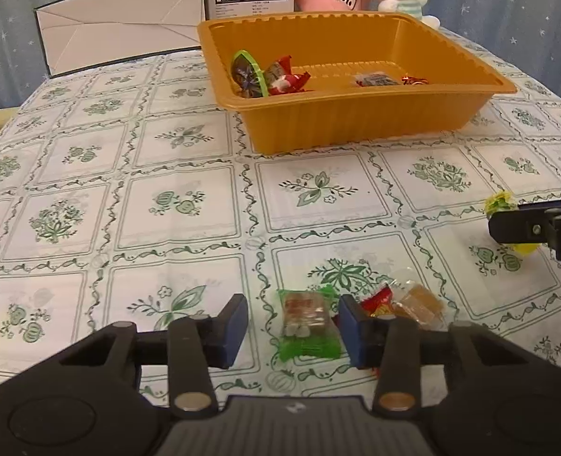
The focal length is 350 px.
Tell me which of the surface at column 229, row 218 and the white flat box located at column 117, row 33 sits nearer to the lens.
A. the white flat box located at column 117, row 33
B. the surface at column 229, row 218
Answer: B
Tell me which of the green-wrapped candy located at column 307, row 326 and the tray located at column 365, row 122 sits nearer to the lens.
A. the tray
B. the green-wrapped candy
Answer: B
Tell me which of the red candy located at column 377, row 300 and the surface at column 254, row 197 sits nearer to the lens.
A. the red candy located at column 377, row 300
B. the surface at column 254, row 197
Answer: A
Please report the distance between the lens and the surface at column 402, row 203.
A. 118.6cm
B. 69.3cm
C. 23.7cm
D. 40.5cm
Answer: C
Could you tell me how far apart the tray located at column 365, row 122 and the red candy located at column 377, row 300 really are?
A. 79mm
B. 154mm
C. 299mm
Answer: B
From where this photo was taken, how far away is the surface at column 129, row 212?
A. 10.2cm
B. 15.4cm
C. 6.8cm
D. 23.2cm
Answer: D
